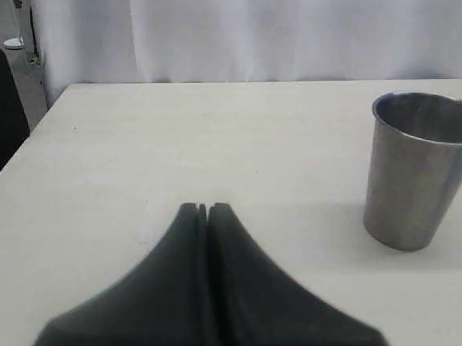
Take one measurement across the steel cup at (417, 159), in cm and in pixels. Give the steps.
Real size ≈ 13.8 cm
Edge pixels: (411, 251), (423, 93)
Size in pixels = √((423 − 411)² + (251 − 93)²) = 158 px
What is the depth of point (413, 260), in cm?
34.0
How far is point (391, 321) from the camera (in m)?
0.29
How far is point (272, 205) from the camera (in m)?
0.40
